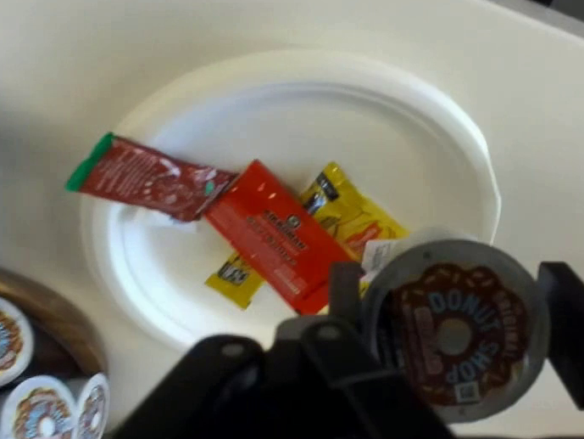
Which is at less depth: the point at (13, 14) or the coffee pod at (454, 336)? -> The coffee pod at (454, 336)
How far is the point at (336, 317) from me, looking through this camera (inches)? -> 5.1 in
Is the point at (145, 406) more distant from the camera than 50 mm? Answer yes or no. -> Yes
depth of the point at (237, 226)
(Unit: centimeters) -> 33.4 cm
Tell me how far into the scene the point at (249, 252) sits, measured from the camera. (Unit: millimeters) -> 339 mm
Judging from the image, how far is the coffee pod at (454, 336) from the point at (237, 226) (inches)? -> 7.7 in
